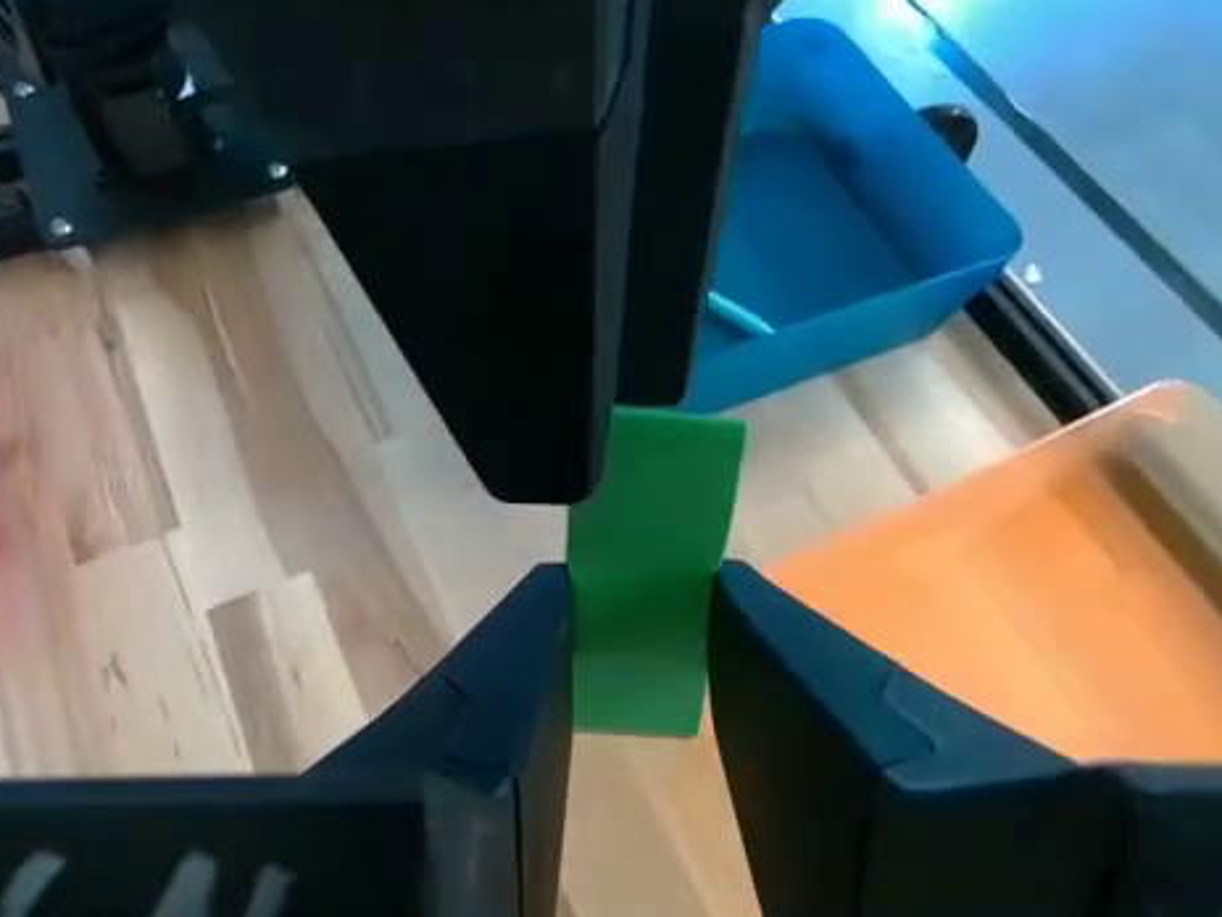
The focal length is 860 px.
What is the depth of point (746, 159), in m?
0.509
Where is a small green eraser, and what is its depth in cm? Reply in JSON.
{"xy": [651, 525], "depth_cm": 9.9}
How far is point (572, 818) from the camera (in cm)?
32.1
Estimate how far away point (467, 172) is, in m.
0.069
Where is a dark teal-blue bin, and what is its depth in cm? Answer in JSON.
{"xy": [870, 235], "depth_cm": 48.3}
